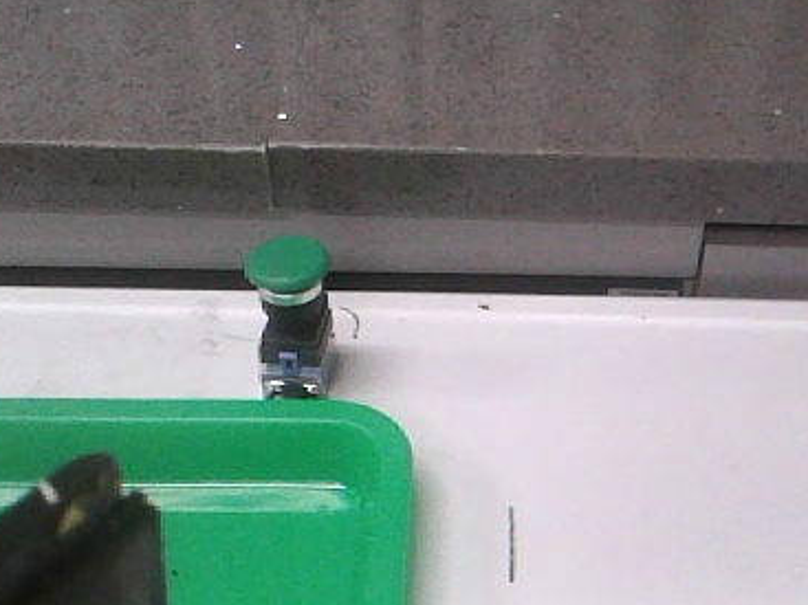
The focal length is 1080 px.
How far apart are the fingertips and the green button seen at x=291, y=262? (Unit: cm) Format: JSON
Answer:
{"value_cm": 38.4}
